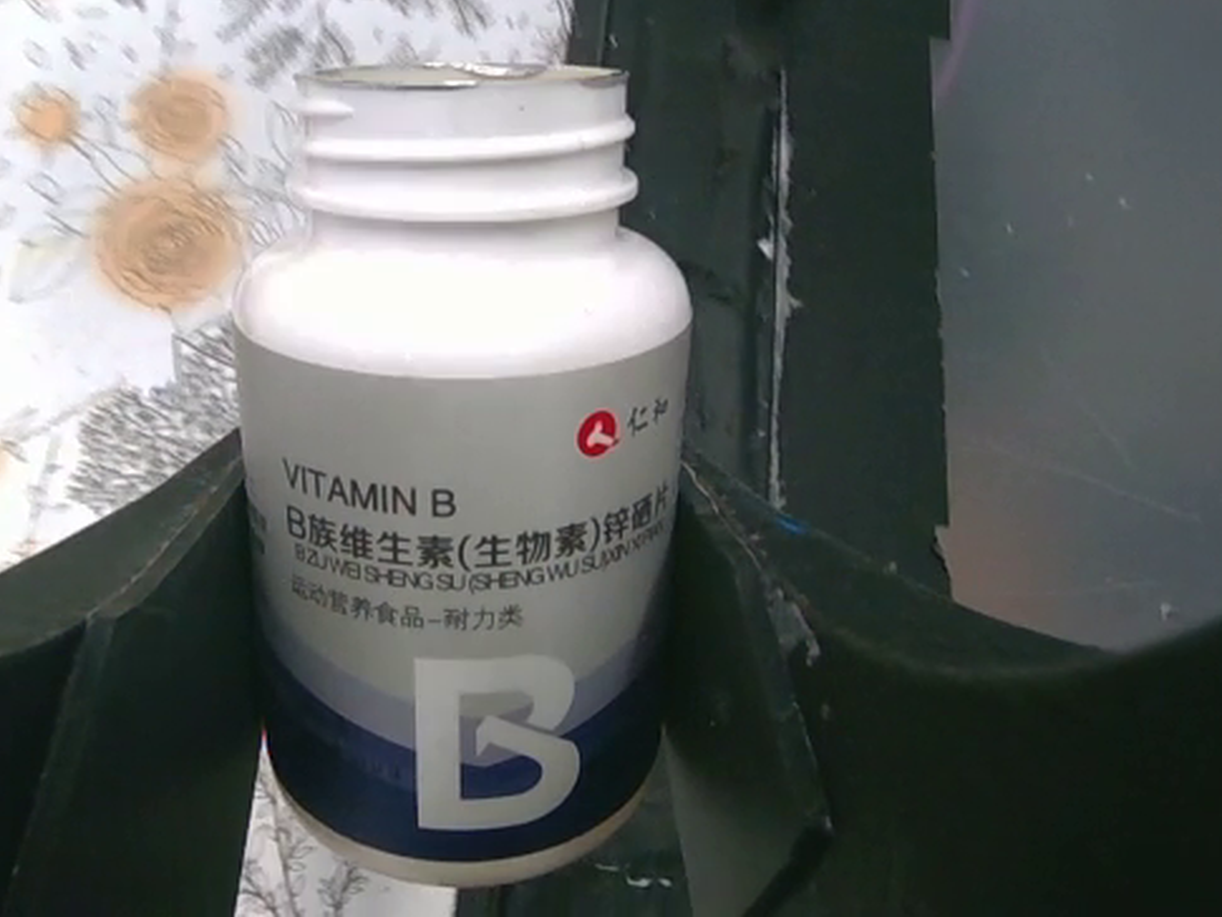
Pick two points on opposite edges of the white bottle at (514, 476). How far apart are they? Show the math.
Actual size ≈ 4.5 cm
Edge pixels: (248, 476), (676, 476)
Size in the image = 676 - 248 = 428 px
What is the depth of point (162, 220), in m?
0.29
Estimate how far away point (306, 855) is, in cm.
23.6
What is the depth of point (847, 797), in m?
0.06
